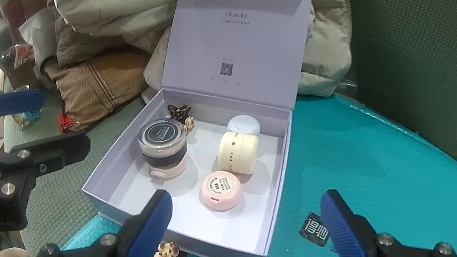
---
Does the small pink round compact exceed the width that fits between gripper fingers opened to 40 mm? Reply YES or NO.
YES
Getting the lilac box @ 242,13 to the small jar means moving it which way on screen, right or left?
Left
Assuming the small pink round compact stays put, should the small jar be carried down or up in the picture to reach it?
Down
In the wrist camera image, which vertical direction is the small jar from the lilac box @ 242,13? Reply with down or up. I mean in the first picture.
Down
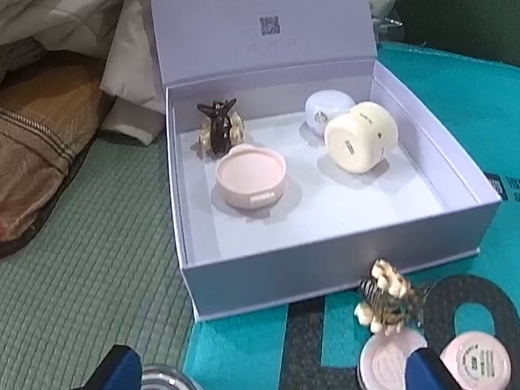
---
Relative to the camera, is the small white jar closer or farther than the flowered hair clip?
Farther
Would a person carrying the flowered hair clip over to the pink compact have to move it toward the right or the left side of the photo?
Left
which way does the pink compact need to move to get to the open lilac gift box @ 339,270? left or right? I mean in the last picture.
Right
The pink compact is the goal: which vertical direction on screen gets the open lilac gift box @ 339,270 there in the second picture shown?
Up
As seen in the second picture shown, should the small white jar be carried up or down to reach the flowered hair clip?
Down
